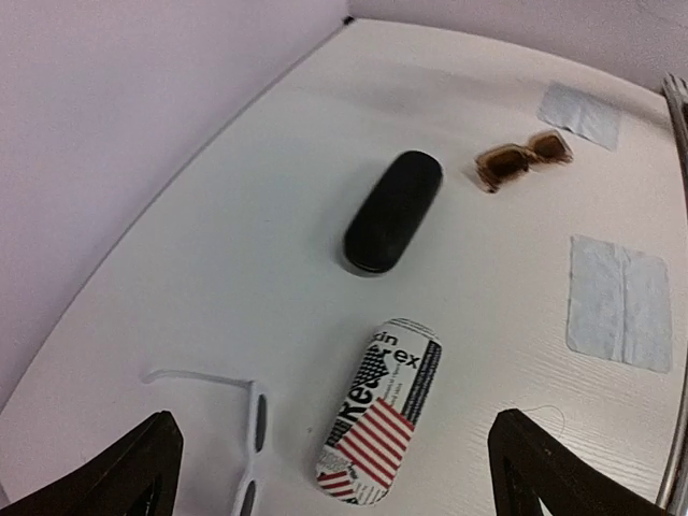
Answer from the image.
camera-to-spot at pixel (605, 407) distance	246 millimetres
the spot at pixel (63, 294) vs the spot at pixel (359, 415) closest	the spot at pixel (359, 415)
farther from viewpoint the spot at pixel (113, 244) vs the spot at pixel (313, 390)	the spot at pixel (113, 244)
the spot at pixel (556, 326) camera distance	296 millimetres
